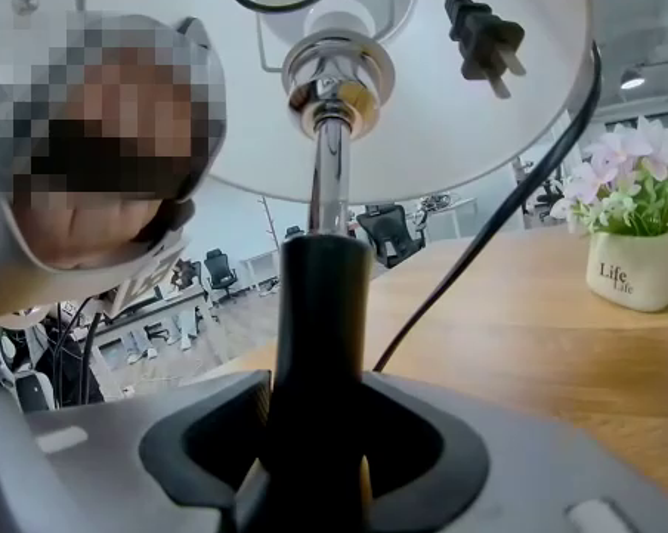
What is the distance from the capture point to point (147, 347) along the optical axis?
7.300 feet

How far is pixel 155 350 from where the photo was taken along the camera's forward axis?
228.1 centimetres

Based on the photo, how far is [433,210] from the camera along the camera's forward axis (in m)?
2.516

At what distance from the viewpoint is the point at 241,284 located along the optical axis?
4419mm

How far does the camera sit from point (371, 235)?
7.749 feet

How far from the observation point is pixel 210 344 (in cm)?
229.1

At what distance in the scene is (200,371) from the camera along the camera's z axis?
5.808 ft
